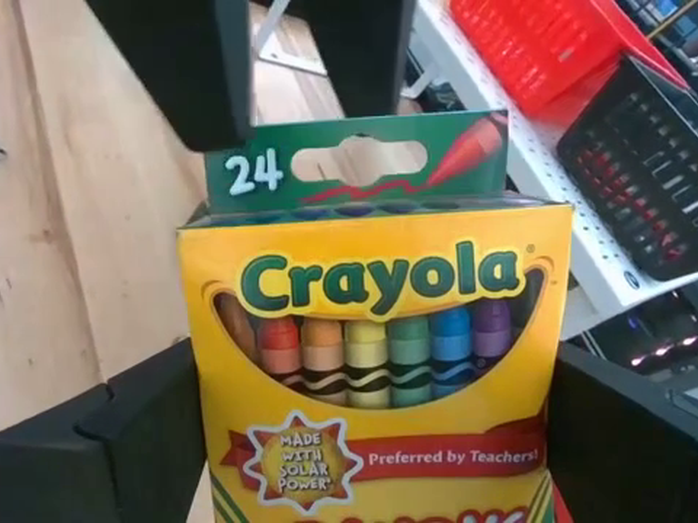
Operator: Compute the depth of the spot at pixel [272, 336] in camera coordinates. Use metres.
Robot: 0.084 meters.
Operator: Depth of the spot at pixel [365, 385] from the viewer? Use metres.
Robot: 0.086 meters.
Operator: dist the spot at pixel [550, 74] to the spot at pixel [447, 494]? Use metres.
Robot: 0.230 meters.
